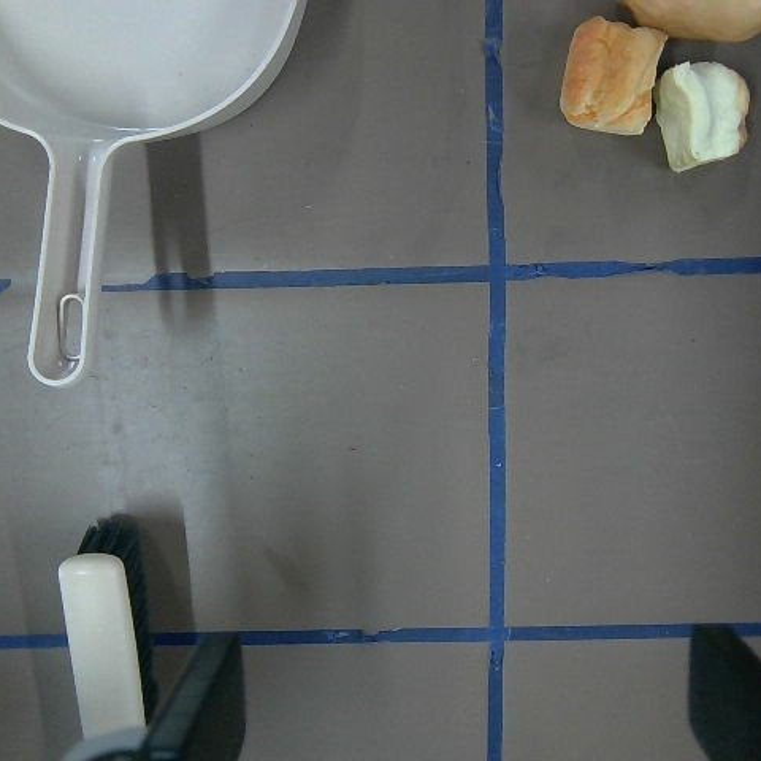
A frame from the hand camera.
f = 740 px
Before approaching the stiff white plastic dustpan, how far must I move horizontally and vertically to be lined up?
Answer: Left 20.0 cm and up 20.5 cm.
